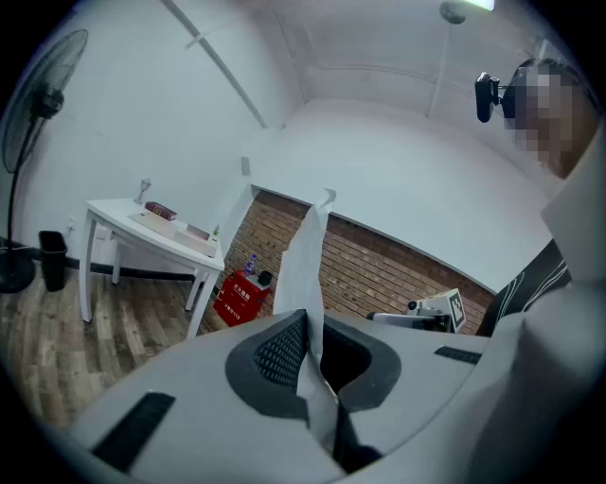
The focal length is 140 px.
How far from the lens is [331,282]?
1161 mm

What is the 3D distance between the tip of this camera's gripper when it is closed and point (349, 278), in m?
1.105

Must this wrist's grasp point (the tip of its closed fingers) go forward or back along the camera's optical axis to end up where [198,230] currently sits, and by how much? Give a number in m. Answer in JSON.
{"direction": "forward", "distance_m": 0.743}

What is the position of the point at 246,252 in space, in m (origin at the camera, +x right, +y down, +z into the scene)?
(-0.635, 0.129, 1.503)

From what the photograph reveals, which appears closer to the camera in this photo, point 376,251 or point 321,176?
point 376,251

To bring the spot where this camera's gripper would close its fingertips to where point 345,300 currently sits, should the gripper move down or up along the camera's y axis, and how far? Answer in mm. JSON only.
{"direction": "down", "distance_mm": 429}

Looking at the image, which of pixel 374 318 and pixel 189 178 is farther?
pixel 189 178

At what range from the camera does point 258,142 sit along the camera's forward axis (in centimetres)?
144.6

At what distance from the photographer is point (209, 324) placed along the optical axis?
103.5cm

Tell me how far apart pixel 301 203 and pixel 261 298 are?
0.996 metres

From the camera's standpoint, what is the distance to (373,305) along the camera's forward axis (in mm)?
1011

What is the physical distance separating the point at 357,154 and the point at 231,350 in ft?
4.957

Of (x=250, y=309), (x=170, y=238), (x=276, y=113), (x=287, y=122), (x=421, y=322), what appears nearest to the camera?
(x=421, y=322)

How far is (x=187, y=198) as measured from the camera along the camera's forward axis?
3.607 feet

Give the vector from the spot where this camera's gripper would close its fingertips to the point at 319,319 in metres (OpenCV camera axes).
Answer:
(0.002, 0.001, -0.020)

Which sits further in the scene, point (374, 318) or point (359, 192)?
point (359, 192)

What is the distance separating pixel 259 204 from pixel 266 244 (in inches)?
19.79

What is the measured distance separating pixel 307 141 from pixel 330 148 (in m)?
0.319

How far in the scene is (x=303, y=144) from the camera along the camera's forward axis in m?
1.401

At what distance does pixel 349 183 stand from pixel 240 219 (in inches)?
49.78

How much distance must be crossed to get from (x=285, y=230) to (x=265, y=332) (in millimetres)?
1369

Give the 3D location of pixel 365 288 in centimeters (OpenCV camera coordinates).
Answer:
(49.3, 38.3, 106.3)

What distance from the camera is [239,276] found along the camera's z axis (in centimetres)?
124.1

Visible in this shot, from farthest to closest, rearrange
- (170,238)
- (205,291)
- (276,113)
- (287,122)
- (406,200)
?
(287,122), (276,113), (406,200), (205,291), (170,238)

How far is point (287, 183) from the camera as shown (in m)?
1.360

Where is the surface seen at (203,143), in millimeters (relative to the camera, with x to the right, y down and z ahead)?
(-929, -902, 993)

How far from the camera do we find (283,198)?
4.953 ft
